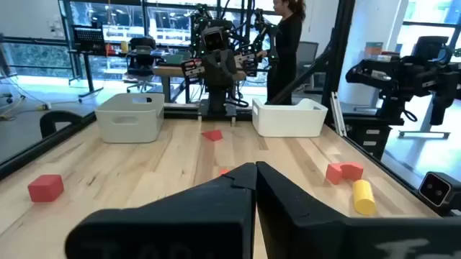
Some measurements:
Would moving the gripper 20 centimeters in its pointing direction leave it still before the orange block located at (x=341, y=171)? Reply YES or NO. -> YES
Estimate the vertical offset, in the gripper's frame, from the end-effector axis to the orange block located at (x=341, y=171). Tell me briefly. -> Shift 16.5 centimeters down.
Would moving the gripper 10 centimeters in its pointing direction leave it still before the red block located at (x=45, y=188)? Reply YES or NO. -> YES
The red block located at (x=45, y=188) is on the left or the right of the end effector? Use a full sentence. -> Measured against the claw, the red block located at (x=45, y=188) lies left.
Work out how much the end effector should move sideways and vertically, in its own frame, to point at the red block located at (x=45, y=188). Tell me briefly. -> It's 29.3 centimeters left and 14.3 centimeters down.
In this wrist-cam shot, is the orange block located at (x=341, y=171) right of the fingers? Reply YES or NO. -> YES
